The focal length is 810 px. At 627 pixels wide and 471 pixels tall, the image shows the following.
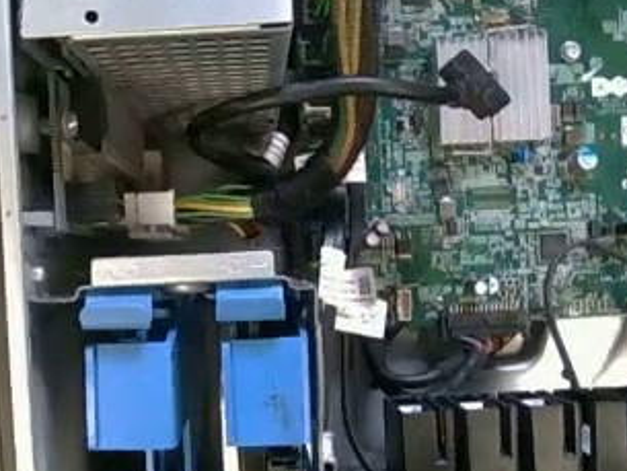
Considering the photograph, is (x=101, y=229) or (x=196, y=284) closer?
(x=196, y=284)

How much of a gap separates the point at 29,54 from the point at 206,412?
0.109m

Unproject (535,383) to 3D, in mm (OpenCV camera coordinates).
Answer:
(94, 63, 351)

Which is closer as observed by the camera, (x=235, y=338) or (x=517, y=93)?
(x=235, y=338)

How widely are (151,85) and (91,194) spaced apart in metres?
0.048

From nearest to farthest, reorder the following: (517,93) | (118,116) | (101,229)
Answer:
(101,229) < (118,116) < (517,93)

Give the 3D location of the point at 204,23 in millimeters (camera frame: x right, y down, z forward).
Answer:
(-25, -48, 185)

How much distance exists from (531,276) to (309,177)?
0.412 ft

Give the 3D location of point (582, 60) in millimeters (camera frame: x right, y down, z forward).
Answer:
(109, -71, 347)

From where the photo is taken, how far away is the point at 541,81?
332mm

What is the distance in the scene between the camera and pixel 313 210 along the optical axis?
293 mm

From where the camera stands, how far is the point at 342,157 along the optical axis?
26.3cm

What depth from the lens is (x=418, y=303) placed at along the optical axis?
1.114 ft

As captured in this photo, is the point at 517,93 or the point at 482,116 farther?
the point at 517,93

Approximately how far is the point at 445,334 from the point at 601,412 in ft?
0.270

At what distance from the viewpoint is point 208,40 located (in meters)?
0.195

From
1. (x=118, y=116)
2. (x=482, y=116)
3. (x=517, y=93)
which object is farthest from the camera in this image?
(x=517, y=93)

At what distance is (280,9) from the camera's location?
0.187 metres

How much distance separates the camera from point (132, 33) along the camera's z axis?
0.185 meters

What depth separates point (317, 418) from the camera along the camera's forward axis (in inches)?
7.84

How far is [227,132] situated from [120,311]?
12.8 centimetres

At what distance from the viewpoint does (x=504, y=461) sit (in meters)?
0.263

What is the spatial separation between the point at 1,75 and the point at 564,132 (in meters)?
0.239
